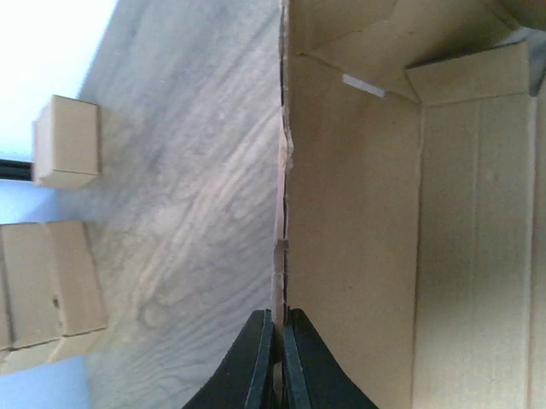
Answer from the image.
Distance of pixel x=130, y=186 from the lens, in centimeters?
Its depth is about 43 centimeters.
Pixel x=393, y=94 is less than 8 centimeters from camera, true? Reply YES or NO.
NO.
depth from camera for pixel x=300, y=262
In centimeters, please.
The camera is 13 centimeters from pixel x=300, y=262.
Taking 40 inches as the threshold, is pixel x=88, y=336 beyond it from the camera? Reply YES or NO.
NO.
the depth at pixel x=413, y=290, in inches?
7 inches, roughly.
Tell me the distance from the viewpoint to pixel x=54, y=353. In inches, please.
17 inches.
